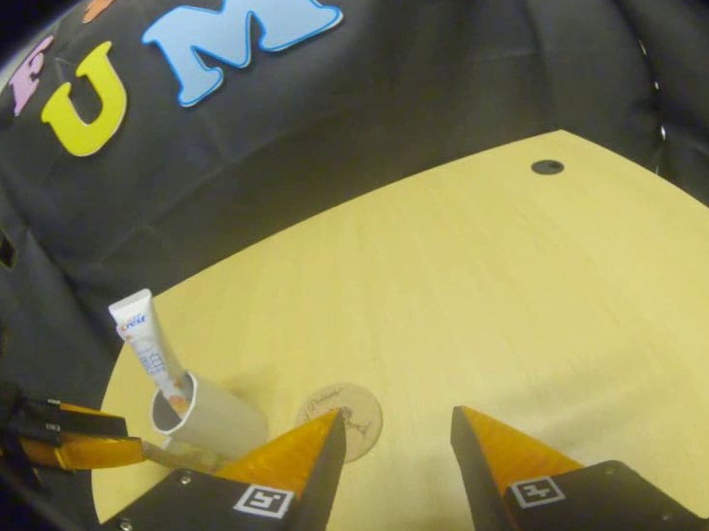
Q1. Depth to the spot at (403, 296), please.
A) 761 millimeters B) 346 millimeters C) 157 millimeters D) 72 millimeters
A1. B) 346 millimeters

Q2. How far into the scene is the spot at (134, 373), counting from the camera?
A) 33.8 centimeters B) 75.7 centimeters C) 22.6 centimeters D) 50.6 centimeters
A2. D) 50.6 centimeters

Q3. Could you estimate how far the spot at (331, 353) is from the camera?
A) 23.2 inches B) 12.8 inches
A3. B) 12.8 inches

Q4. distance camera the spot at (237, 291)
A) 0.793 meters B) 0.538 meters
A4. B) 0.538 meters

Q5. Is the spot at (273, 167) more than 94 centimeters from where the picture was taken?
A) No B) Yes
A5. A) No

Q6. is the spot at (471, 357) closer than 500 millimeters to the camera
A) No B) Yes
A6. B) Yes

